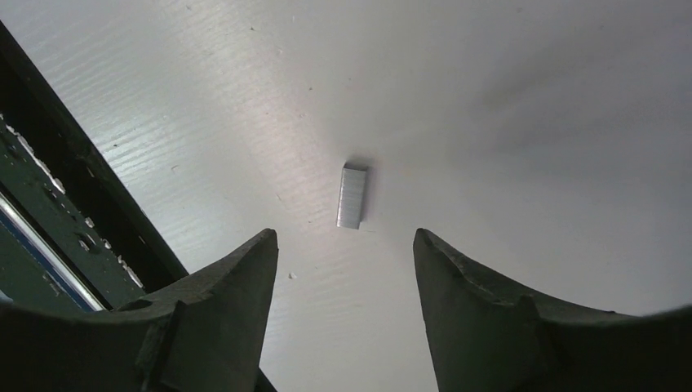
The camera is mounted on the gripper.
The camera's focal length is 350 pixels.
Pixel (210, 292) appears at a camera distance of 0.08 meters.
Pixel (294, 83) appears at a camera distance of 0.17 meters.
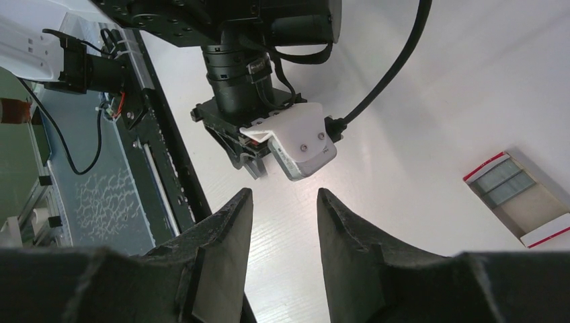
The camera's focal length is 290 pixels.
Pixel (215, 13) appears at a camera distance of 0.19 meters.
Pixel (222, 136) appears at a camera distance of 0.31 meters.
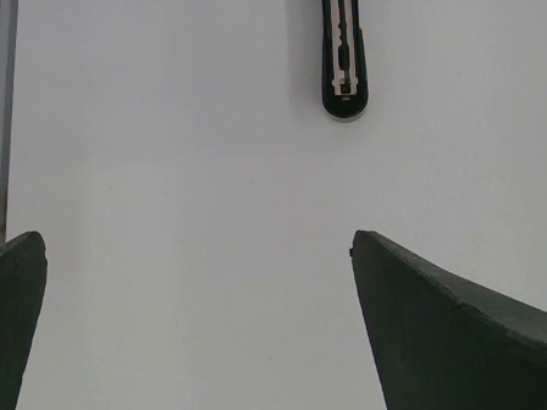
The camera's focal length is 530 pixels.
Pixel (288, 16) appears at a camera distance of 0.37 meters.
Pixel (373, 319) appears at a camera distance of 0.14 meters.
